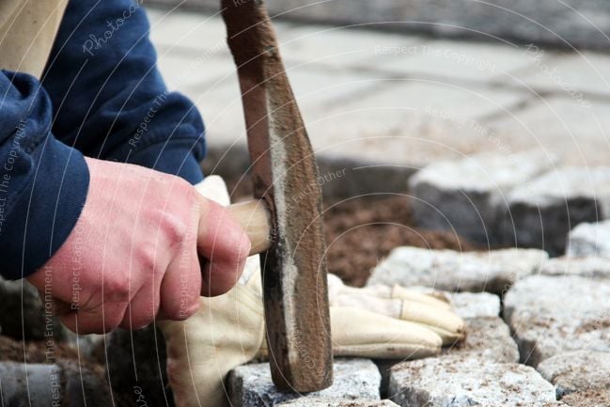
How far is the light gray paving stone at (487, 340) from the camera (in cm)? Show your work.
Edge pixels: (456, 353), (519, 353)
Actual span ~ 14.3 cm
Apparent span = 519 - 456 = 63 px
Focal length ~ 2180 px
Distance = focal length * actual span / apparent span = 2180 * 14.3 / 63 = 494.8 cm
